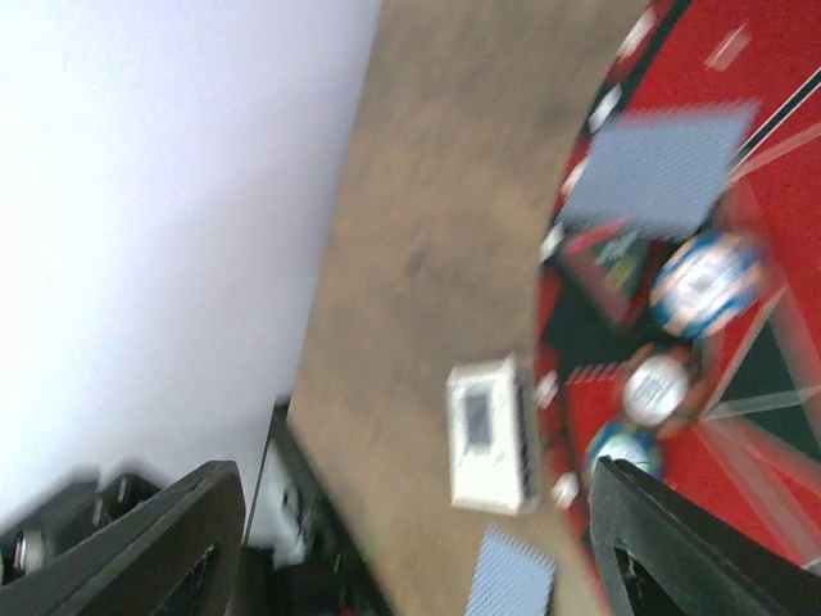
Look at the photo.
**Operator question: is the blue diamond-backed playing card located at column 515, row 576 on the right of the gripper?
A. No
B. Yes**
B

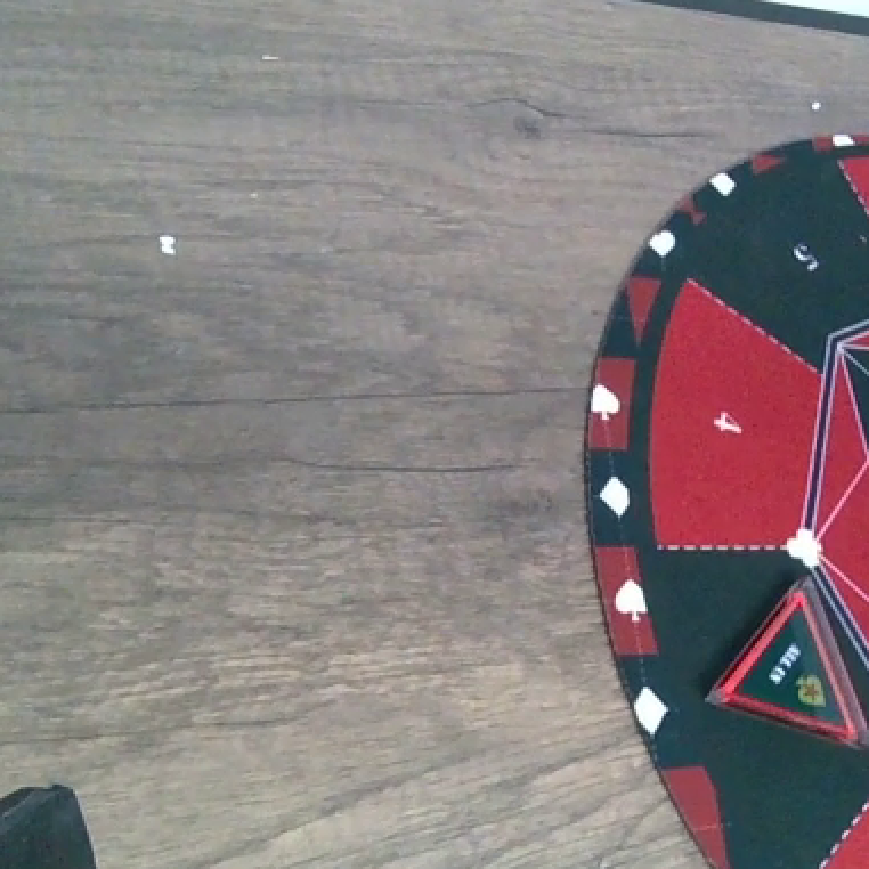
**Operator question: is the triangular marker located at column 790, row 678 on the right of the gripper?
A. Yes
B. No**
A

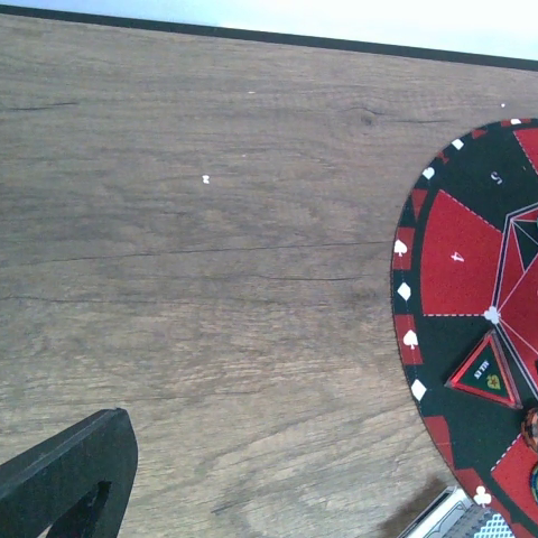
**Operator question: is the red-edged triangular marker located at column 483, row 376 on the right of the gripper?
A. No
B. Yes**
B

